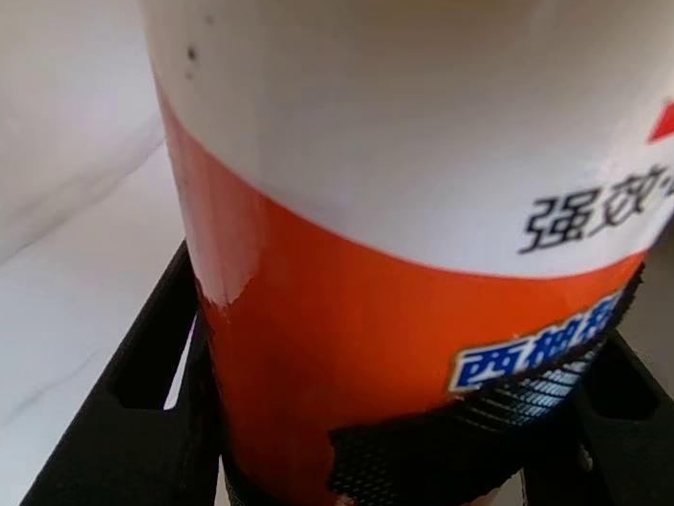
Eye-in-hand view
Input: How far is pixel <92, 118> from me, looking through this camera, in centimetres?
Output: 40.7 centimetres.
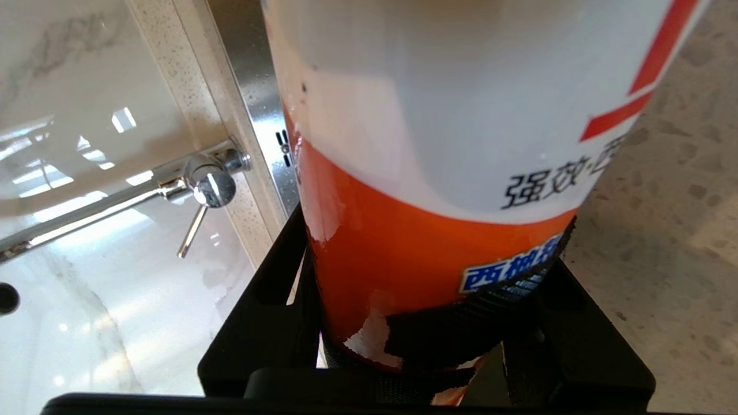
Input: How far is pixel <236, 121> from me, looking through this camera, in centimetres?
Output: 45.5 centimetres.
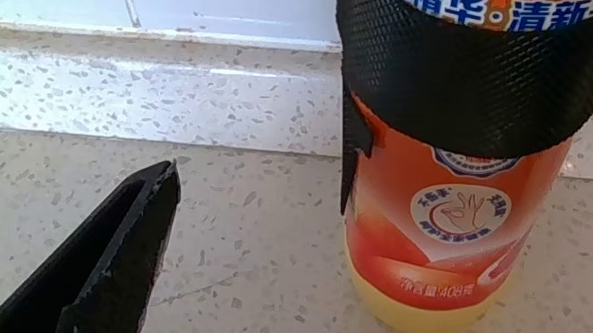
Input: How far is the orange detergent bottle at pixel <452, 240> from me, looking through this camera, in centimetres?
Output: 13.6 centimetres.
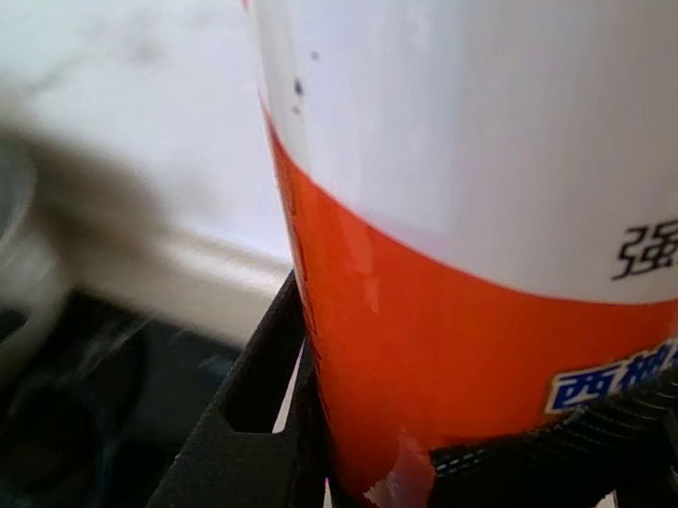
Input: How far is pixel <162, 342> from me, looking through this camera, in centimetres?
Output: 55.4 centimetres.
